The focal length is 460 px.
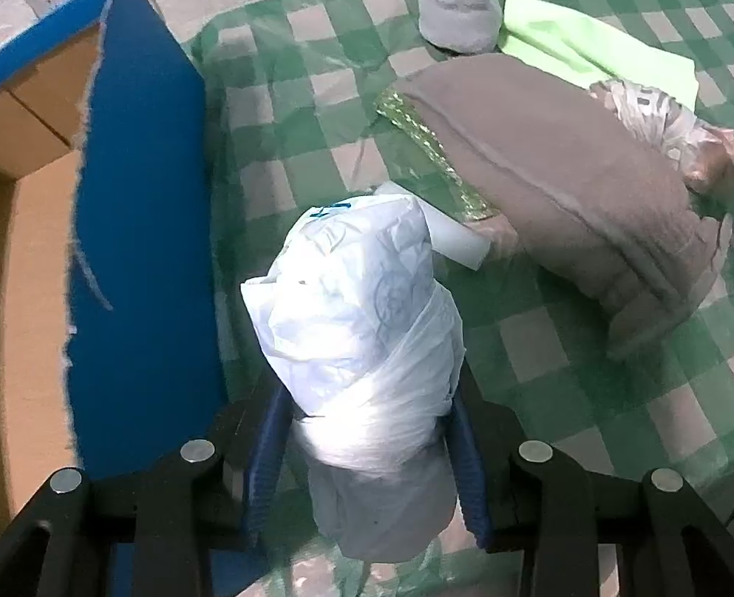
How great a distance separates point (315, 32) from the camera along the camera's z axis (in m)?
0.29

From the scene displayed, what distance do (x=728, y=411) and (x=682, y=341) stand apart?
0.162ft

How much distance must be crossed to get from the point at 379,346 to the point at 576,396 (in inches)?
6.22

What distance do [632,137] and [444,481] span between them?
201 millimetres

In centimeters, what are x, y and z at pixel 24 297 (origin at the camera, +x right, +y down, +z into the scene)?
(-24.9, 0.7, 26.2)

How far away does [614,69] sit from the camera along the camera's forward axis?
263 millimetres

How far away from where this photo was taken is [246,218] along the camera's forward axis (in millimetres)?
241

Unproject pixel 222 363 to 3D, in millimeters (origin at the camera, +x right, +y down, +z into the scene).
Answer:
(-69, 32, 209)

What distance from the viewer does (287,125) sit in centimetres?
26.4

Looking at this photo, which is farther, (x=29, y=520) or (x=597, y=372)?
(x=597, y=372)

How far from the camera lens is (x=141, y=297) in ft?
0.50

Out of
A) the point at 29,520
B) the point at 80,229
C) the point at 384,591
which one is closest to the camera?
the point at 29,520

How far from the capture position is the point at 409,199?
0.10 metres

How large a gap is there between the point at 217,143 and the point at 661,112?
27.0 centimetres

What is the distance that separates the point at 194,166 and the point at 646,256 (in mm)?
234

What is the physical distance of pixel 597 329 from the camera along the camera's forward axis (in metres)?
0.22

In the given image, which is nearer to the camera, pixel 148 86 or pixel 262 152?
pixel 148 86

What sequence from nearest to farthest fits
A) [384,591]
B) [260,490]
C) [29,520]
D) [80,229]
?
1. [29,520]
2. [260,490]
3. [80,229]
4. [384,591]

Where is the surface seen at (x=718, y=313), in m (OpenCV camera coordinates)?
(0.204, 0.015, 0.206)

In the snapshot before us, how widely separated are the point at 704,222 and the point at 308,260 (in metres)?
0.19

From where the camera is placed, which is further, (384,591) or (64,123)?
(64,123)

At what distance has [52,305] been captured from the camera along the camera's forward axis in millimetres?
256

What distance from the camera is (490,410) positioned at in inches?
3.73
